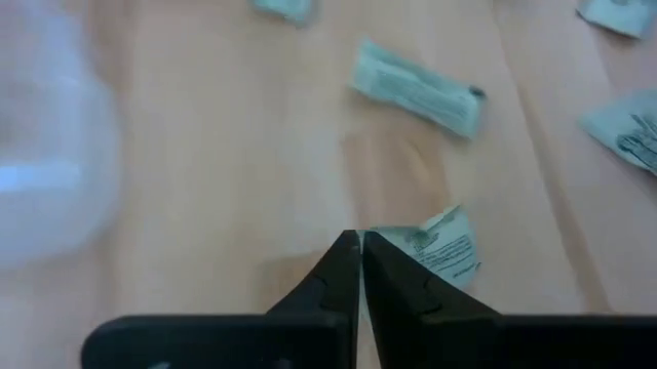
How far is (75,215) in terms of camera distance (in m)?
0.135

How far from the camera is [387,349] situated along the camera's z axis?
7.8cm

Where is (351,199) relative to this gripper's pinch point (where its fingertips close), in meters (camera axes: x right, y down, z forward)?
(-0.002, -0.014, 0.031)

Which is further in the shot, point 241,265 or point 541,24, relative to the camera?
point 541,24

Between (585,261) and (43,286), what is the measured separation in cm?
21.9

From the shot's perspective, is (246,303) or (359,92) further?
(359,92)

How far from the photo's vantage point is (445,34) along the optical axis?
16.1 centimetres

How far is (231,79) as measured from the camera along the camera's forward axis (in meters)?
0.151

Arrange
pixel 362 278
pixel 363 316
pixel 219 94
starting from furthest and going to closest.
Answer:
pixel 219 94
pixel 363 316
pixel 362 278

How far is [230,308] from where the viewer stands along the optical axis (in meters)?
0.129

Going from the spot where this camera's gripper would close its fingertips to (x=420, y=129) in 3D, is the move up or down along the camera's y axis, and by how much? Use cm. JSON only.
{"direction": "up", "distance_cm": 4.5}

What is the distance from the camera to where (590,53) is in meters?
0.161

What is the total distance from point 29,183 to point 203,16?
10.5 centimetres

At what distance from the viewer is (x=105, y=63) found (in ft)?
0.496

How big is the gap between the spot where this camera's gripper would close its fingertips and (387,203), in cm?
3.6

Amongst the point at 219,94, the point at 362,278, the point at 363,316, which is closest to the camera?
the point at 362,278

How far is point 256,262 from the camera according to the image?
5.24 inches

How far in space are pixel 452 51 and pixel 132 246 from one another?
16.6cm

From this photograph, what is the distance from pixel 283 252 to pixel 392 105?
81 mm

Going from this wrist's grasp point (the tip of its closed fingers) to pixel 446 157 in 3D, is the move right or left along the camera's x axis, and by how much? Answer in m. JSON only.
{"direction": "right", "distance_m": 0.040}

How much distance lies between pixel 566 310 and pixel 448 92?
0.339 ft

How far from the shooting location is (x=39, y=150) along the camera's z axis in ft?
0.461

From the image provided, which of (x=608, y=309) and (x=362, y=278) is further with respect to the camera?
(x=608, y=309)

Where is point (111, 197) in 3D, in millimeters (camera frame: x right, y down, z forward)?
(-91, 4, 137)

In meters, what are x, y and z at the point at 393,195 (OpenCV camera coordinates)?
(0.026, 0.003, 0.141)

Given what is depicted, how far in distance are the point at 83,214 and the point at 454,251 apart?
0.499 ft

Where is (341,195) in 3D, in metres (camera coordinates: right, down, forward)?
(0.004, 0.003, 0.141)
